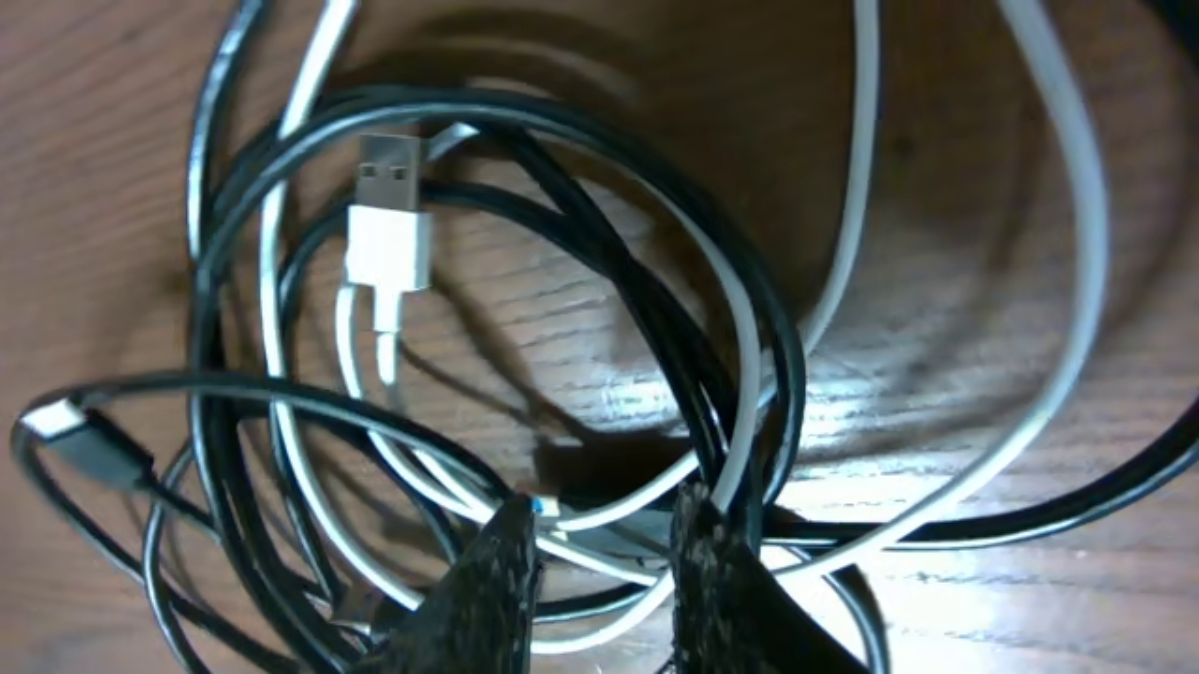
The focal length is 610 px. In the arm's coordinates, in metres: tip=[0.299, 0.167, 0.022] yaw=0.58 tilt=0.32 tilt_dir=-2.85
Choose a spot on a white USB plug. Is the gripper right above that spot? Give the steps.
White USB plug: at (388, 233)
Spot straight below the gripper: (643, 452)
Error right in the picture ≈ -0.044 m
Error up in the picture ≈ 0.046 m
Picture right, in the arm's axes = (cos(yaw), sin(yaw)) = (cos(0.58), sin(0.58)) = (0.836, 0.548)
Picture up, in the arm's axes = (-sin(yaw), cos(yaw)) = (-0.548, 0.836)
Move = error right × picture right + error up × picture up = -0.044 × (0.836, 0.548) + 0.046 × (-0.548, 0.836) = (-0.062, 0.014) m
Goal = tip + move = (0.299, 0.167) + (-0.062, 0.014) = (0.237, 0.181) m
Distance to move = √((-0.062)² + 0.014²) = 0.064 m
Lined up (within 0.02 m)? 0.064 ≥ 0.02, so no
